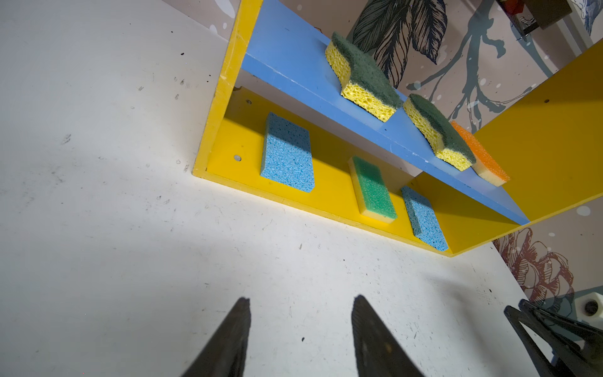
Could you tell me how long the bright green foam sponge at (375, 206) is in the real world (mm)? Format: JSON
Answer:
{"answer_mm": 118}
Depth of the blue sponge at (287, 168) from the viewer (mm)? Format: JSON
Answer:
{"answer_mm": 288}
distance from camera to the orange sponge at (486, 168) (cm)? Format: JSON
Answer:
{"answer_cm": 32.6}
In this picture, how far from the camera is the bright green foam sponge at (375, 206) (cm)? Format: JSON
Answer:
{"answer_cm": 34.1}
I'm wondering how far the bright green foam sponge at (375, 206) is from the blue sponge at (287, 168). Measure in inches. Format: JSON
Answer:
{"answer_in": 6.2}
